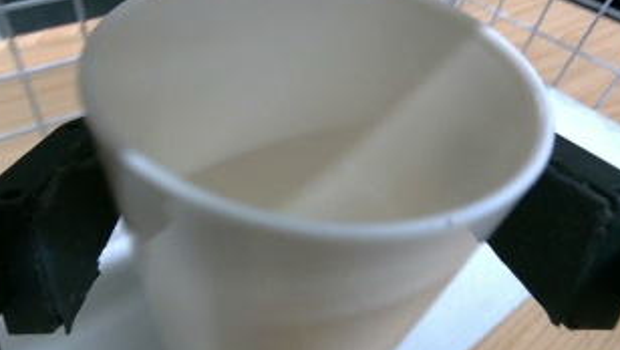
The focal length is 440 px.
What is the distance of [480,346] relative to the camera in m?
0.168

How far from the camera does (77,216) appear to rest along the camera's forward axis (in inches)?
2.97

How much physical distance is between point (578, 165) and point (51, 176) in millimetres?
91

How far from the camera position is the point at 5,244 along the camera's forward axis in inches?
2.57

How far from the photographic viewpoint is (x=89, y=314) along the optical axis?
0.453 ft

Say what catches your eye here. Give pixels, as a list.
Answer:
- empty white paper cup (313, 157)

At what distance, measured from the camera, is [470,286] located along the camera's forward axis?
0.548 ft

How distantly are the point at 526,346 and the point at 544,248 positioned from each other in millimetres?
106

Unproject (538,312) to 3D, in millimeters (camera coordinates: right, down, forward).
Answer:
(88, 53, 182)

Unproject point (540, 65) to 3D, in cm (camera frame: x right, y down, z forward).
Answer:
(15.8, -7.6, 31.4)

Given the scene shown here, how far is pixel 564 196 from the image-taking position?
3.11 inches

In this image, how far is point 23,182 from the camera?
68mm

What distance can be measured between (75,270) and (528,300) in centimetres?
17.1

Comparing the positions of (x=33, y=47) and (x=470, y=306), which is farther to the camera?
(x=33, y=47)

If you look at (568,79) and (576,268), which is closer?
(576,268)

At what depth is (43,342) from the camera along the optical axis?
0.130m

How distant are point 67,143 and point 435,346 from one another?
0.127 metres

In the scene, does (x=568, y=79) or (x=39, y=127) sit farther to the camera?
(x=568, y=79)
